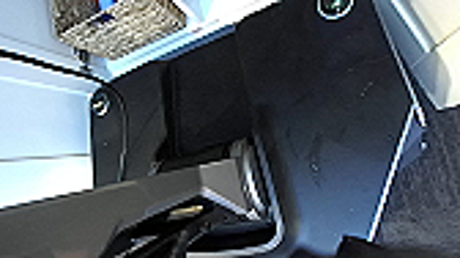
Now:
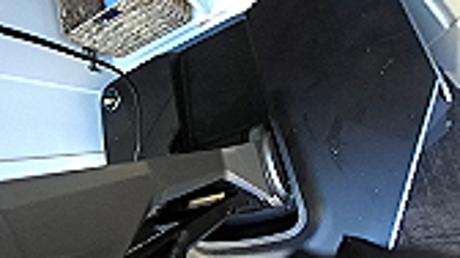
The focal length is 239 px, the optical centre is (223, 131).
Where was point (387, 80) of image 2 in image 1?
[367, 102]
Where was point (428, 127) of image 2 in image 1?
[403, 148]
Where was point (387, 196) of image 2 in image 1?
[362, 214]
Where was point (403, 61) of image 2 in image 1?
[383, 84]
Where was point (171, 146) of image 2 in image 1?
[157, 154]
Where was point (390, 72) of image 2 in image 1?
[370, 95]
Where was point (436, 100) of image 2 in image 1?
[412, 124]
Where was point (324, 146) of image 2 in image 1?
[304, 162]
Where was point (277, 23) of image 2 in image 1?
[266, 39]
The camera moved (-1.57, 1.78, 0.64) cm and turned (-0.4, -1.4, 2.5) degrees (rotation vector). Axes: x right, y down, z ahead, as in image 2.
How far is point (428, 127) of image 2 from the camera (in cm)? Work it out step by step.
Match in image 1: (403, 148)
Lens distortion: small
Without the rotation = (403, 148) rotated by (0.4, 1.4, -2.5) degrees = (413, 138)
Shift in x = 413 - 428 = -15 px
Pixels from centre = 413 - 223 = 190 px
Depth = (focal length · move right - pixels from centre · move ahead) / shift = (239 · (-1.57) - 190 · 0.64) / (-15) = (-375.23 - 121.6) / (-15) = -496.83 / (-15) = 33.1 cm
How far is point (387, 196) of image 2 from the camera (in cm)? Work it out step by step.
Match in image 1: (362, 214)
Lens distortion: small
Without the rotation = (362, 214) rotated by (0.4, 1.4, -2.5) degrees = (373, 207)
Shift in x = 373 - 387 = -14 px
Pixels from centre = 373 - 223 = 150 px
Depth = (focal length · move right - pixels from centre · move ahead) / shift = (239 · (-1.57) - 150 · 0.64) / (-14) = (-375.23 - 96) / (-14) = -471.23 / (-14) = 33.7 cm
